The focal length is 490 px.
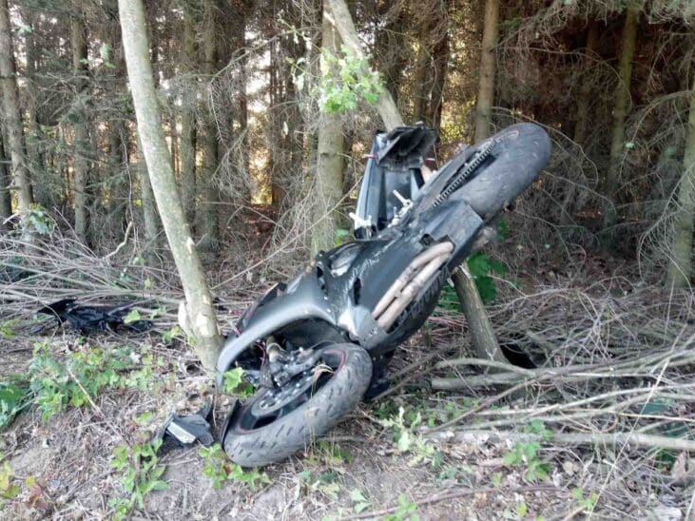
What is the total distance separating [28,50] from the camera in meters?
10.5

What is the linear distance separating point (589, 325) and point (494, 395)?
1509 mm

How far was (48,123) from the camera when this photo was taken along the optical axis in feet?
32.9

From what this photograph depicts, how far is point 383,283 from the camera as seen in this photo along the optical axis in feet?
9.51

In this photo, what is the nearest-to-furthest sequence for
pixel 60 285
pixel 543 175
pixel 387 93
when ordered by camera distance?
pixel 387 93, pixel 60 285, pixel 543 175

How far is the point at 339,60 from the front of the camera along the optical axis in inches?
128

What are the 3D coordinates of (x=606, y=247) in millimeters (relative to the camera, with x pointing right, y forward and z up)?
(4349, 8268, 216)

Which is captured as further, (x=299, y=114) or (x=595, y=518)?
(x=299, y=114)

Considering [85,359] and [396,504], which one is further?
[85,359]

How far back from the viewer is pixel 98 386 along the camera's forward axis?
3693 mm

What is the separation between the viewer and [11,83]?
27.4ft

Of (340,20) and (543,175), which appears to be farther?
(543,175)

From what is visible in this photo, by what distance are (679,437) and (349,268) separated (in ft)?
6.79

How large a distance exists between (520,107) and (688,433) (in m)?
7.23

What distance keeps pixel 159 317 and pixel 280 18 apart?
499cm

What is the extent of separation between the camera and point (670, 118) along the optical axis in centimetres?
635

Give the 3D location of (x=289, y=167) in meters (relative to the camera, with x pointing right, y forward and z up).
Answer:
(-0.90, 7.65, 1.44)

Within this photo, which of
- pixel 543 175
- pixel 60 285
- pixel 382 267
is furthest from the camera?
pixel 543 175

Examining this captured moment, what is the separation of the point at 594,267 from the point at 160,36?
8575 millimetres

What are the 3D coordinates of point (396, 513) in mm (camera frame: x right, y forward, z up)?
(246, 2452, -1262)

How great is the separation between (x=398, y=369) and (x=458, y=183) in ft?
5.18

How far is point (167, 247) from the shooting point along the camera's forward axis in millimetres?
7876

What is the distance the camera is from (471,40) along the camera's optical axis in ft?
25.9
